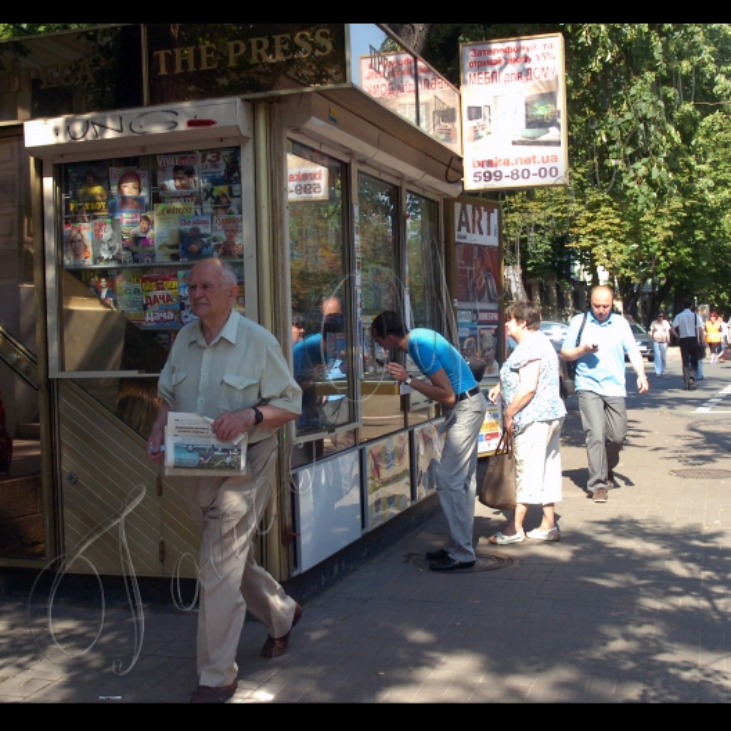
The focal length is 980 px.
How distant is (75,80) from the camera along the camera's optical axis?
5396 mm

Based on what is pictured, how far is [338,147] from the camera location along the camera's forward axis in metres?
6.24

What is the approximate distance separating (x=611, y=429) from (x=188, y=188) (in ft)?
15.5

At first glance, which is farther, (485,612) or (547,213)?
(547,213)

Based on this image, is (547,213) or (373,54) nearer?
(373,54)

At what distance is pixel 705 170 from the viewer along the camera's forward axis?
1567 cm

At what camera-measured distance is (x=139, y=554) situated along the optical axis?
5638 millimetres

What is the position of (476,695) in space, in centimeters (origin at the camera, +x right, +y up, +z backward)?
(49, -146, -434)

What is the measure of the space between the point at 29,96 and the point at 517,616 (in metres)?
3.99

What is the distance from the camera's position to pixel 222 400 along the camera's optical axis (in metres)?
4.34

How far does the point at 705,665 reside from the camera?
4663mm

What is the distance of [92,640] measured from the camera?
17.0ft

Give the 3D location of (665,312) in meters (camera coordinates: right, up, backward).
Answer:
(14.60, 2.60, -47.85)

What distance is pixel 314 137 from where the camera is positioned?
5837 millimetres

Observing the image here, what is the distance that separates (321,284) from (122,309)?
127 cm

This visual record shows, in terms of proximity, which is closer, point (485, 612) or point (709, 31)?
point (485, 612)

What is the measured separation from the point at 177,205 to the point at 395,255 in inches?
98.5

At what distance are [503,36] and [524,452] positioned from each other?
548 centimetres

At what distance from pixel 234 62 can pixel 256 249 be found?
980 millimetres

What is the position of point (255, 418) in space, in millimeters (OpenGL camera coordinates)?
(-472, -229, -4210)

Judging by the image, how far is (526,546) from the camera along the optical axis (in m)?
7.18

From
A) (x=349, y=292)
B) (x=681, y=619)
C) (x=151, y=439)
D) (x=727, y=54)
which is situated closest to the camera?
(x=151, y=439)

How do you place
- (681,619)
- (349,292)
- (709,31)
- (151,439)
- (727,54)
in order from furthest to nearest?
(727,54)
(709,31)
(349,292)
(681,619)
(151,439)
